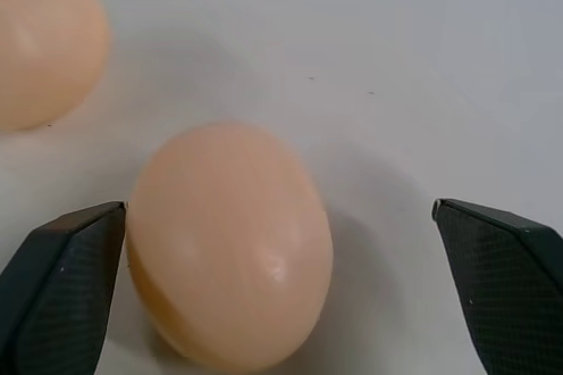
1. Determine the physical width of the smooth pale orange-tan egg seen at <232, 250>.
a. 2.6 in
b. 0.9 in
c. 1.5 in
c.
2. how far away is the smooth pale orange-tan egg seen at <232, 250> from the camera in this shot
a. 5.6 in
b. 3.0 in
b.
